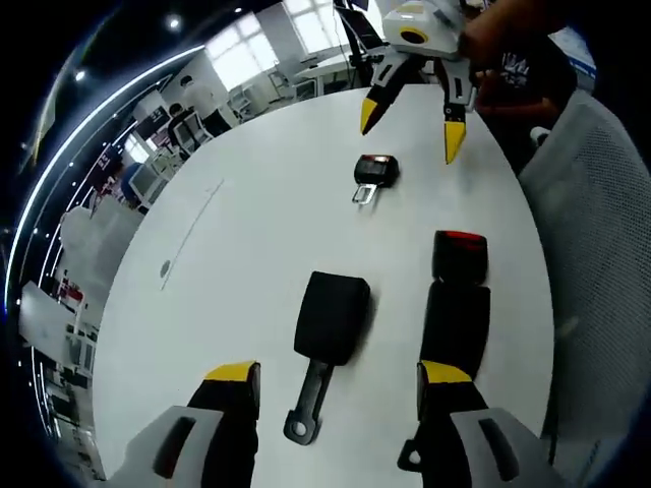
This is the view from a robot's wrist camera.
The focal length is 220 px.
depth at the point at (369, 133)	345 mm
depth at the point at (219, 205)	374 mm
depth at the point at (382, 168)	253 mm
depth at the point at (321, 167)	326 mm
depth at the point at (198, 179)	512 mm
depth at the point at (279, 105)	2964 mm
